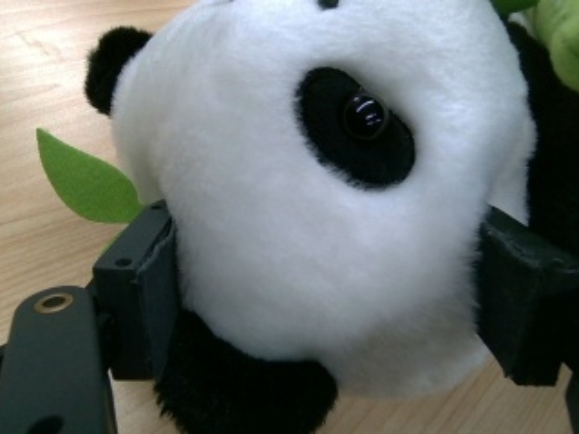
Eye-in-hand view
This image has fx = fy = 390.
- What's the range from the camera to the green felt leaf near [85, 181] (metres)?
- It's about 0.125 m away.
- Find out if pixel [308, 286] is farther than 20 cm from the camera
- no
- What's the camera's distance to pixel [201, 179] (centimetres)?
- That's 9.4 cm.
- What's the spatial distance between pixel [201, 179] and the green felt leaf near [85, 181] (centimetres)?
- Looks like 5.4 cm.
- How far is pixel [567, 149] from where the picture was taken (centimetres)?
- Roughly 10.3 cm.
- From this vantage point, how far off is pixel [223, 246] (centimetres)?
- I'd estimate 9.2 cm.
